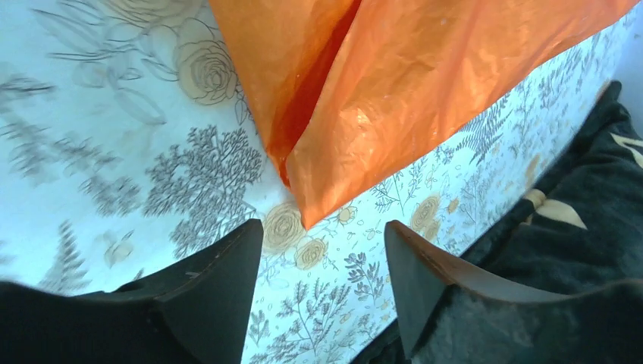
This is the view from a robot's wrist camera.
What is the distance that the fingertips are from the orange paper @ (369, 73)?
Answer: 8.0 cm
